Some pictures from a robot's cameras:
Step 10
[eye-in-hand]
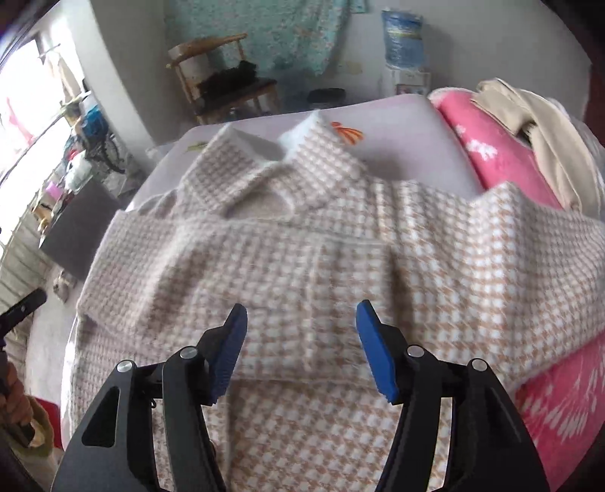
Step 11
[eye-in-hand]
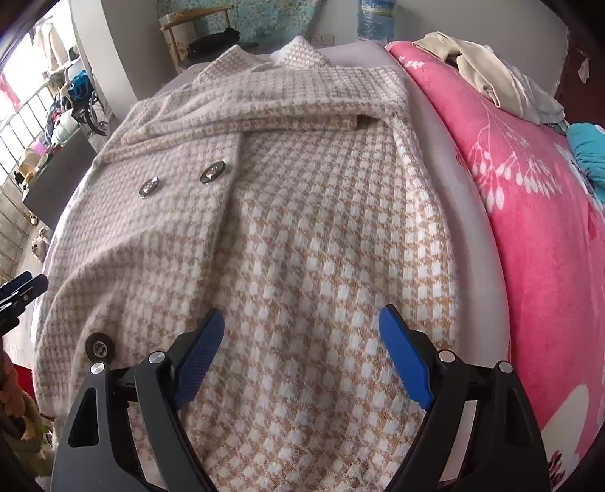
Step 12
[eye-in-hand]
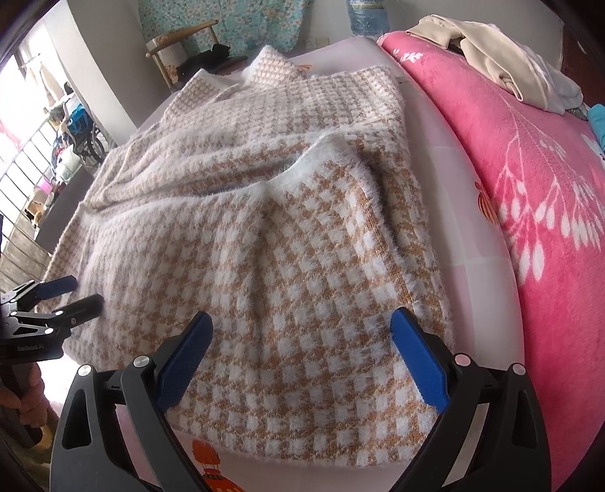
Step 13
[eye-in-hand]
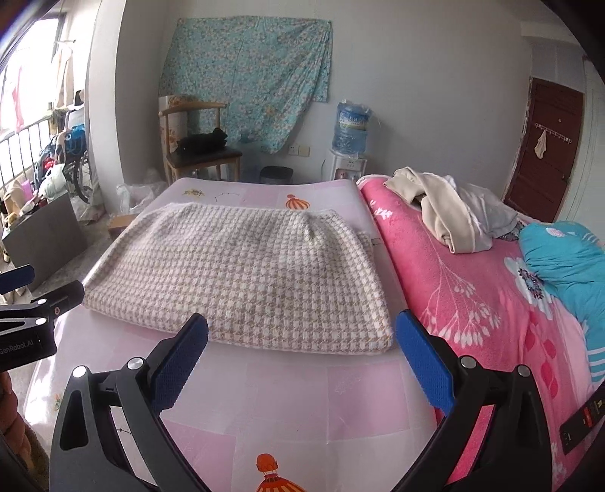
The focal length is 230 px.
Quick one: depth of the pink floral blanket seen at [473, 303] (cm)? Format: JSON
{"value_cm": 30.9}

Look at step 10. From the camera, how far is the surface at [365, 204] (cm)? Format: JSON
{"value_cm": 21.6}

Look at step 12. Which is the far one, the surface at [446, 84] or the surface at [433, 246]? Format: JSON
{"value": "surface at [446, 84]"}

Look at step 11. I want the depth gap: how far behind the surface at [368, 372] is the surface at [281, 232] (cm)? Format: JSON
{"value_cm": 4.4}

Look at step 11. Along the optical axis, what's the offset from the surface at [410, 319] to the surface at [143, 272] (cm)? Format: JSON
{"value_cm": 2.2}

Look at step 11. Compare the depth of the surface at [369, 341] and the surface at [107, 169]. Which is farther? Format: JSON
{"value": "surface at [107, 169]"}

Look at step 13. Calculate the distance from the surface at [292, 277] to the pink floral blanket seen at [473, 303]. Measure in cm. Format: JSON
{"value_cm": 31.0}

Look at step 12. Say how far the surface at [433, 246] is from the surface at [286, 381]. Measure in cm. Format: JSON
{"value_cm": 10.8}

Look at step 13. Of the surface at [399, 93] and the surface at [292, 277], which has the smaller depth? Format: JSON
{"value": "surface at [292, 277]"}

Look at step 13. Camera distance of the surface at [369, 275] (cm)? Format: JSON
{"value_cm": 32.9}

